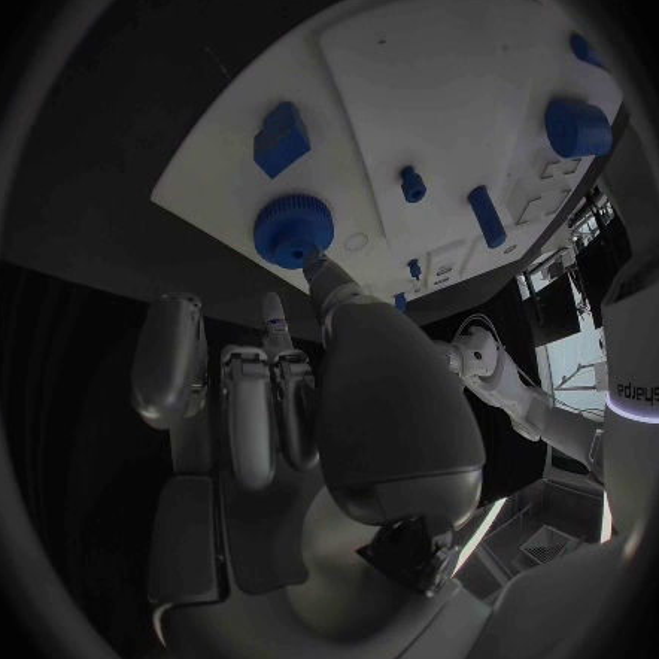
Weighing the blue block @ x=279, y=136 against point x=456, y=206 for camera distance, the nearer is the blue block @ x=279, y=136.
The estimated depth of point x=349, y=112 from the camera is sixty-seven millimetres.
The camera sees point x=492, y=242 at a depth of one hundred eleven millimetres.
